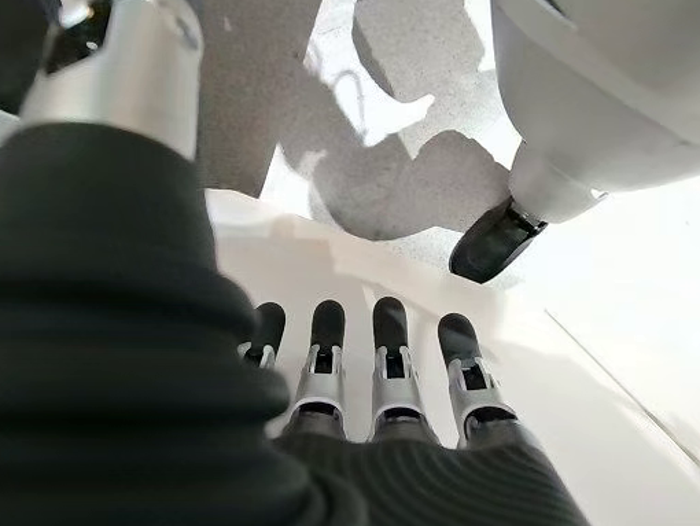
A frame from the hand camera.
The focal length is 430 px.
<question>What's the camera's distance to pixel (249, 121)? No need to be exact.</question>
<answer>about 23 in</answer>
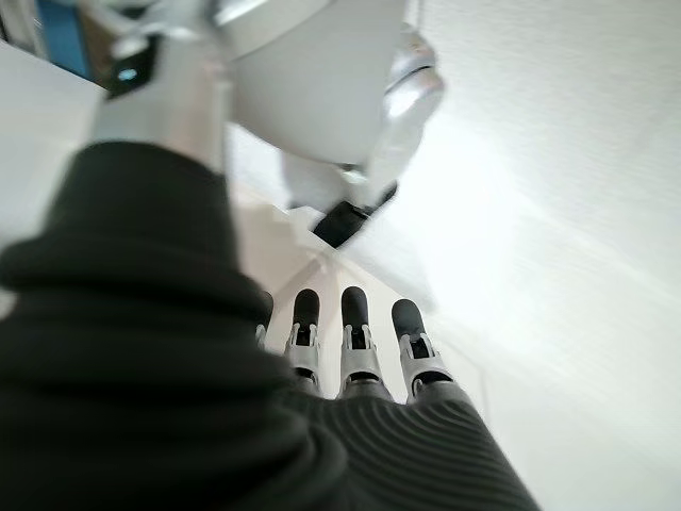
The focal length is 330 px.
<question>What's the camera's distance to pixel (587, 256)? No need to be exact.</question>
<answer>about 21 in</answer>
